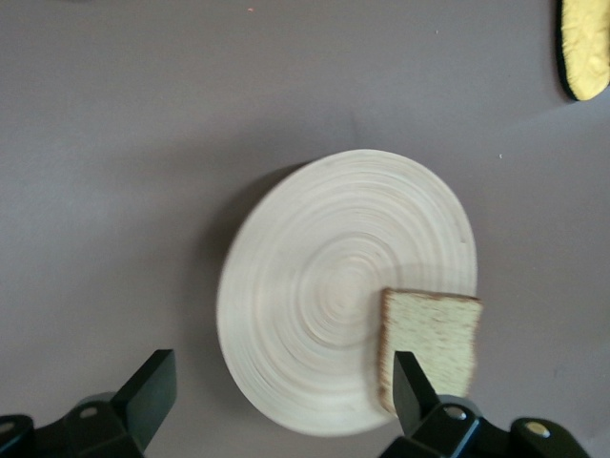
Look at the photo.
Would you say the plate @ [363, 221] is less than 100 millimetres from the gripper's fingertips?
No.
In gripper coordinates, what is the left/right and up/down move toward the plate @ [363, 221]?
Right 69 millimetres / up 54 millimetres.
